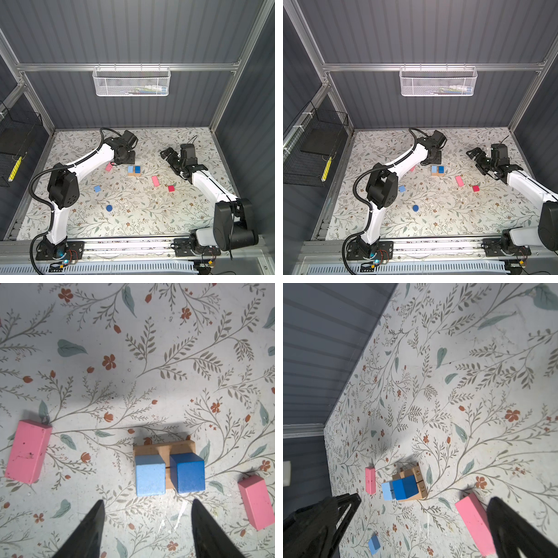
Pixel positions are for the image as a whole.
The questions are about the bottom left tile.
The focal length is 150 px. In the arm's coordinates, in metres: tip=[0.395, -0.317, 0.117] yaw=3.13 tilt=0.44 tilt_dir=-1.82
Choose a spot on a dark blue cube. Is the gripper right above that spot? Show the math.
Dark blue cube: at (188, 473)
Going straight down, the gripper lands at: (139, 473)
Error right in the image: about 0.049 m
Error up in the image: about -0.001 m
Image right, in the arm's axes = (cos(yaw), sin(yaw)) = (cos(3.13), sin(3.13)) = (-1.000, 0.012)
Image up, in the arm's axes = (-sin(yaw), cos(yaw)) = (-0.012, -1.000)
Move = error right * image right + error up * image up = 0.049 * (-1.000, 0.012) + (-0.001) * (-0.012, -1.000) = (-0.049, 0.002) m
New position = tip + move = (0.395, -0.317) + (-0.049, 0.002) = (0.346, -0.315) m
Distance to move = sqrt((-0.049)^2 + 0.002^2) = 0.049 m
Lined up (within 0.02 m)? 0.049 >= 0.02, so no
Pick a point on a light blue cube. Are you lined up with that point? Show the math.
Light blue cube: at (150, 474)
Going straight down, the gripper lands at: (139, 473)
Error right in the image: about 0.010 m
Error up in the image: about -0.001 m
Image right, in the arm's axes = (cos(yaw), sin(yaw)) = (cos(3.13), sin(3.13)) = (-1.000, 0.012)
Image up, in the arm's axes = (-sin(yaw), cos(yaw)) = (-0.012, -1.000)
Move = error right * image right + error up * image up = 0.010 * (-1.000, 0.012) + (-0.001) * (-0.012, -1.000) = (-0.010, 0.001) m
New position = tip + move = (0.395, -0.317) + (-0.010, 0.001) = (0.385, -0.316) m
Distance to move = sqrt((-0.010)^2 + 0.001^2) = 0.010 m
Lined up (within 0.02 m)? 0.010 < 0.02, so yes
